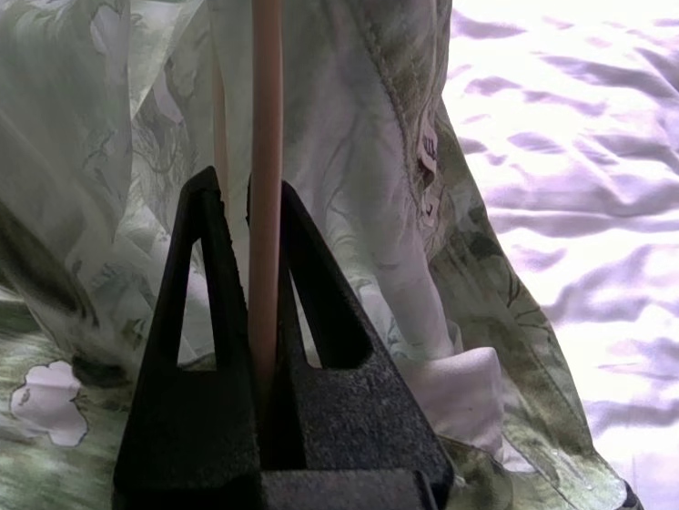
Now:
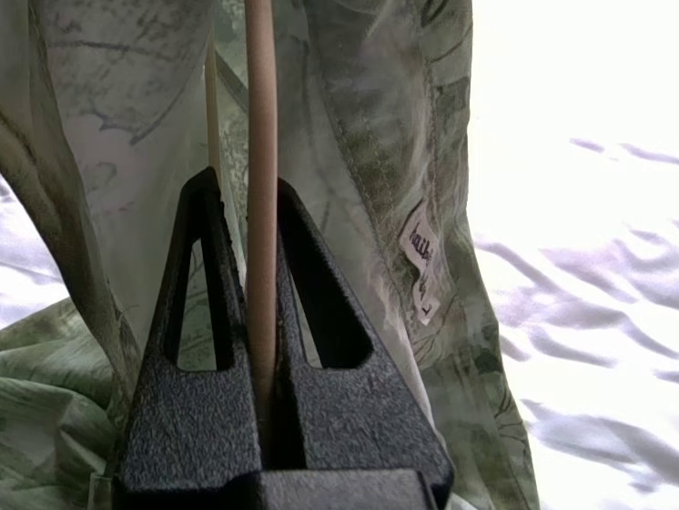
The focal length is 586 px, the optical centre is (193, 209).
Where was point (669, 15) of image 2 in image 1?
out of view
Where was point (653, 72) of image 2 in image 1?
out of view
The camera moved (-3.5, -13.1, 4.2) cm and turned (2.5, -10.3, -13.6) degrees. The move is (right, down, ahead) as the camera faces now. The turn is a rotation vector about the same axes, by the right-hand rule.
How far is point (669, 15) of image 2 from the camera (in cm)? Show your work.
In image 1: out of view, so can't triangulate
Depth ≈ 56.1 cm
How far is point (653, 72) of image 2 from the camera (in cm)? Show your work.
In image 1: out of view, so can't triangulate
Depth ≈ 52.2 cm
